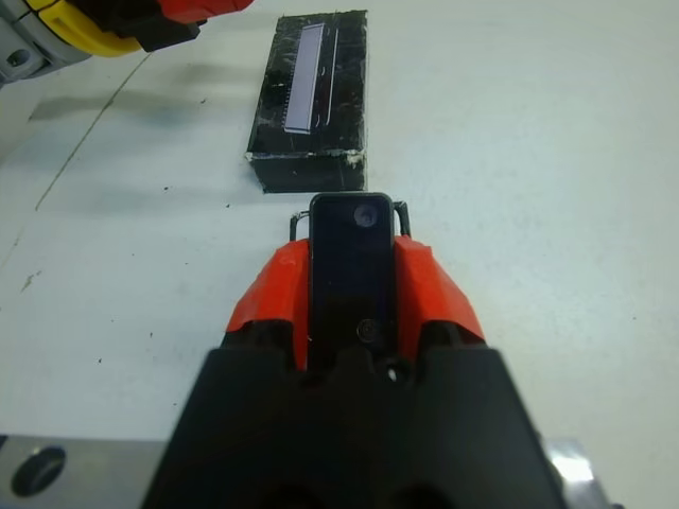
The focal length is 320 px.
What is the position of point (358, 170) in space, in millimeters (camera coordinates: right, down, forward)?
(4, -49, 148)

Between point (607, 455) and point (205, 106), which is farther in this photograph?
point (205, 106)

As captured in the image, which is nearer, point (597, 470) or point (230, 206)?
point (597, 470)

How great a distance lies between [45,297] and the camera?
148 mm

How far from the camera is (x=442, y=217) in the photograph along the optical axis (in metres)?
0.153

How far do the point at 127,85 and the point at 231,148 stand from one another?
106 millimetres

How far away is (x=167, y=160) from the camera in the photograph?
18.0 centimetres

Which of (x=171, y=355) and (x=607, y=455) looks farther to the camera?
(x=171, y=355)

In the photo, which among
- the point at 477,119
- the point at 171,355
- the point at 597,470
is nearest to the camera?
the point at 597,470

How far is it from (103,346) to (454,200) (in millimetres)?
174

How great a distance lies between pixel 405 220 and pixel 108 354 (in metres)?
0.142

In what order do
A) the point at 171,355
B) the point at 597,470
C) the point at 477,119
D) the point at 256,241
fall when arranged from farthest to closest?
1. the point at 477,119
2. the point at 256,241
3. the point at 171,355
4. the point at 597,470

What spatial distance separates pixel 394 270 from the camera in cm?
11.0

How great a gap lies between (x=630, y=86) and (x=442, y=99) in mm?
113

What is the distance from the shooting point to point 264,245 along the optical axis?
15.3 centimetres

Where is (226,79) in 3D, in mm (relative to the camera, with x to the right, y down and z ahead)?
(-81, -129, 208)

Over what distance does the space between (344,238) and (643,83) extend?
21.9 centimetres

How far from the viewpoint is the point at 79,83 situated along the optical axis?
218 mm

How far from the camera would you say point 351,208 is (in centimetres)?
11.3

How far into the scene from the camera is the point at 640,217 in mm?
147

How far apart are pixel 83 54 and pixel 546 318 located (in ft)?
0.834

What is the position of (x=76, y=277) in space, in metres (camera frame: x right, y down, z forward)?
(-0.131, 0.001, 0.151)

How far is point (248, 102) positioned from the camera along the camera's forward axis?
19.6cm
